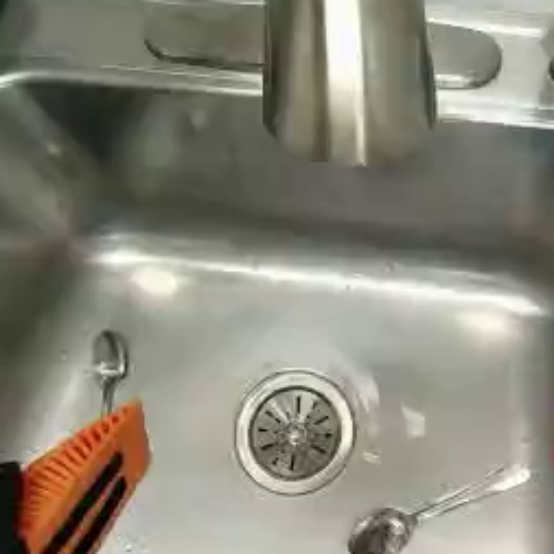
Q1. How wide is the drain seen at x=296, y=432 from the gripper's point of view (m)? Number only.
A1. 0.114

Q2. How far from the camera would you say the drain seen at x=296, y=432 is (m)? Number only.
A2. 0.498

